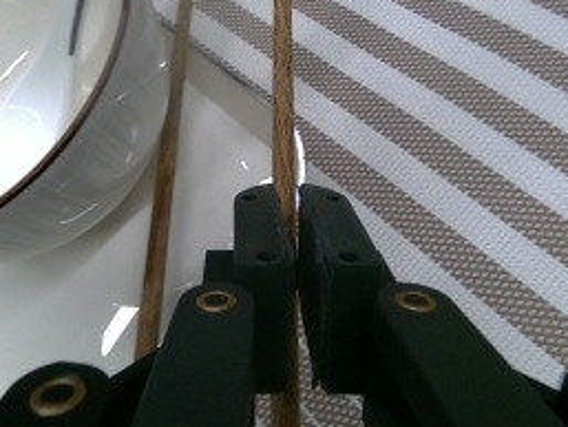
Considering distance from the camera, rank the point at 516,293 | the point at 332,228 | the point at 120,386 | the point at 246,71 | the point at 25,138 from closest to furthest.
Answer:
the point at 120,386
the point at 332,228
the point at 516,293
the point at 25,138
the point at 246,71

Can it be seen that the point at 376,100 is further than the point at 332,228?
Yes

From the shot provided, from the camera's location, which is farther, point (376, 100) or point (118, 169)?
point (376, 100)

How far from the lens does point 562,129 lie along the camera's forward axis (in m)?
0.155

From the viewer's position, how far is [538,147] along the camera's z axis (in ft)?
0.508

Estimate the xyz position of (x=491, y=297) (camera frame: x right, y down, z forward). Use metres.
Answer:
(0.059, 0.024, 0.145)

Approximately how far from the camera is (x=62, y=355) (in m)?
0.163

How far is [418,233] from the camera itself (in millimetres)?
154

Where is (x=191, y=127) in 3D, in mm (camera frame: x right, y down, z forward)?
(-36, -33, 180)

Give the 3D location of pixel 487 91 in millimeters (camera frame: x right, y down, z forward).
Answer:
(67, -40, 164)

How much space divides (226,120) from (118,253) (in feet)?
0.208

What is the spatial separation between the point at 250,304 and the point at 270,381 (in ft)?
0.058

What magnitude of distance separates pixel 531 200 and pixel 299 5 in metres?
0.112

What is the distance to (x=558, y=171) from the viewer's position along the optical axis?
0.152m

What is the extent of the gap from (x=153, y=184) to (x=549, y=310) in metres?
0.132

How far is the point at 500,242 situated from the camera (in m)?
0.148

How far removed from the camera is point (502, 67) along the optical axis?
0.542 ft

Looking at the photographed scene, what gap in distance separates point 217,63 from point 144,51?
6.8 centimetres

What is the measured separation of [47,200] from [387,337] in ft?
0.286

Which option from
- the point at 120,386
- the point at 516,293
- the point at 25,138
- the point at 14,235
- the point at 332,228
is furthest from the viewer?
the point at 25,138

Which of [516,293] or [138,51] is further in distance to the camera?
[516,293]

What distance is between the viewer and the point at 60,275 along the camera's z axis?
172 millimetres

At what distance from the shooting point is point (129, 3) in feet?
0.381
